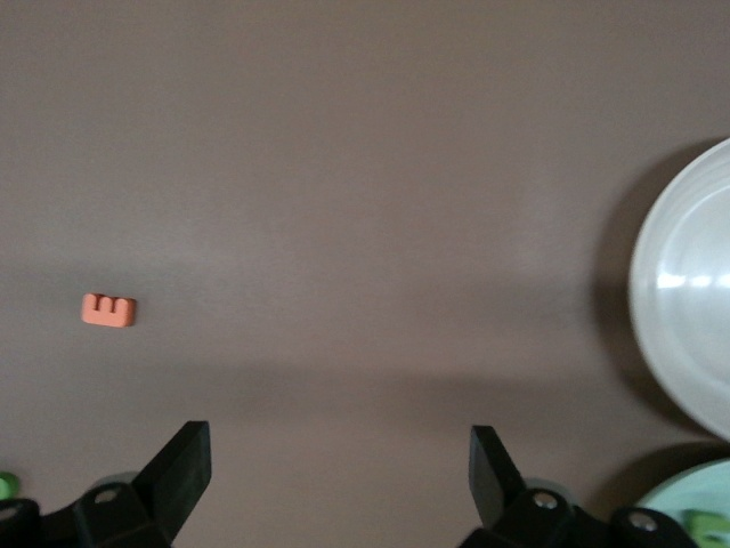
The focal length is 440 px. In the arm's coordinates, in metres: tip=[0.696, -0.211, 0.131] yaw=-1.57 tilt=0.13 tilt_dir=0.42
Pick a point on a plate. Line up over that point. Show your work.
Plate: at (680, 262)
Where the gripper would land: (365, 377)
Error right in the image ≈ 0.205 m
Error up in the image ≈ 0.074 m
Image right, in the arm's axes = (cos(yaw), sin(yaw)) = (cos(-1.57), sin(-1.57)) = (0.001, -1.000)
Image up, in the arm's axes = (-sin(yaw), cos(yaw)) = (1.000, 0.001)
Move = error right · image right + error up · image up = 0.205 · (0.001, -1.000) + 0.074 · (1.000, 0.001) = (0.074, -0.205) m
New position = tip + move = (0.696, -0.211) + (0.074, -0.205) = (0.770, -0.416) m
Length of the move = √(0.074² + (-0.205)²) = 0.218 m
Lined up before the move (within 0.02 m)? 0.218 ≥ 0.02, so no
